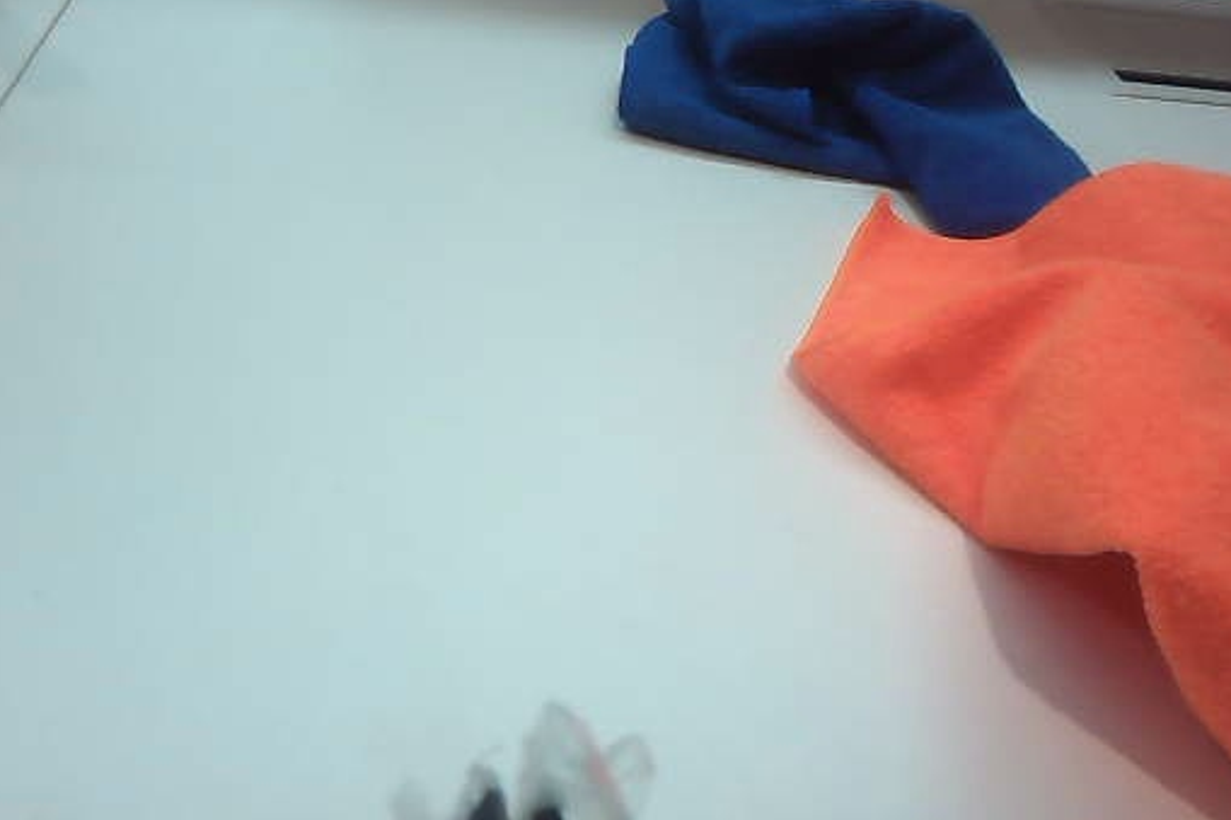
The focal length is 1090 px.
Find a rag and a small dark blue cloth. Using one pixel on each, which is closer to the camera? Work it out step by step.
Rag: pixel (1147, 424), depth ≈ 27.1 cm
Small dark blue cloth: pixel (842, 71), depth ≈ 48.2 cm
Depths: 27.1 < 48.2
Answer: rag
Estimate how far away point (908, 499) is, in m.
0.34
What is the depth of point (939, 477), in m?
0.33
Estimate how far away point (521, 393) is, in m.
0.35
